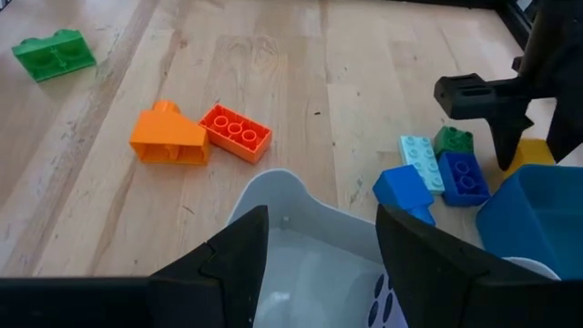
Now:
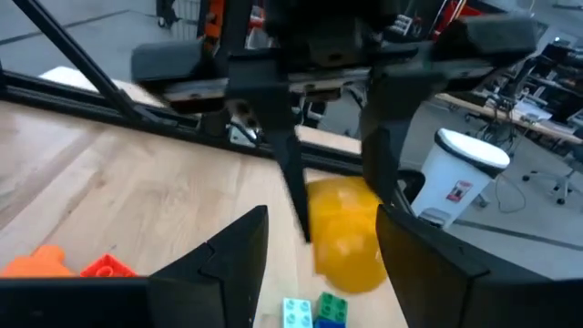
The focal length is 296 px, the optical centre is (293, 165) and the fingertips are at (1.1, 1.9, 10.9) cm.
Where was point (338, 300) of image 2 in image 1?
[462, 132]
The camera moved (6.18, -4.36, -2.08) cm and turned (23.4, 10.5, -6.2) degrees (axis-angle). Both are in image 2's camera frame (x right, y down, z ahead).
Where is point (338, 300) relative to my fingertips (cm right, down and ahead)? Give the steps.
Match in image 1: (462, 132)
Lens distortion: small
Corrected for the turn = (462, 132) rotated by (-23.4, -10.5, 6.2) degrees = (398, 269)
Shift in x = 398 - 338 = 60 px
Pixels from centre = 398 - 293 = 105 px
Depth = (focal length × move right - pixels from centre × move ahead) / shift = (296 × 6.18 - 105 × (-2.08)) / 60 = (1829.28 - (-218.4)) / 60 = 2047.68 / 60 = 34.1 cm
Right of the camera = (x - centre x) × depth / focal length = (338 - 293) × 34.1 / 296 = 5.2 cm
Down from the camera = (y - centre y) × depth / focal length = (300 - 165) × 34.1 / 296 = 15.6 cm
From the fingertips = (right, down, depth) - fingertips = (5.2, 15.6, 34.1) - (1.1, 1.9, 10.9) = (4.1, 13.7, 23.2) cm
If I closed now, would that point be between the fingertips? no
